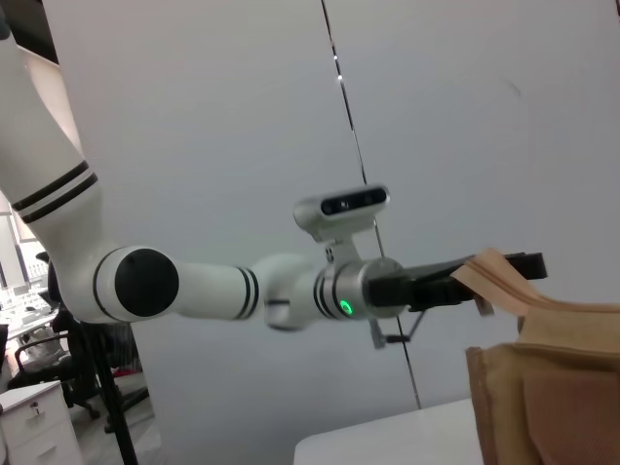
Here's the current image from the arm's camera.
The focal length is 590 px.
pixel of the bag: x=544, y=387
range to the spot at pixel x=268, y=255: 35.2 inches.
